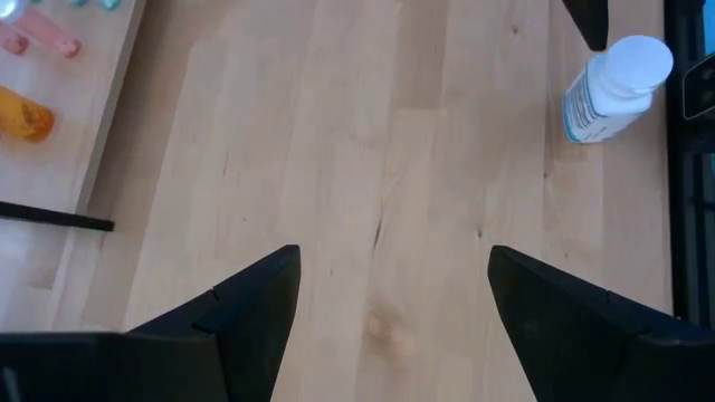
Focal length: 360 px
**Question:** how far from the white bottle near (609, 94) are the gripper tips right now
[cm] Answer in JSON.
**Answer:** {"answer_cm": 23.1}

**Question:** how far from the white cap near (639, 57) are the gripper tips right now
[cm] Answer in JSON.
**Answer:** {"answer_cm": 24.2}

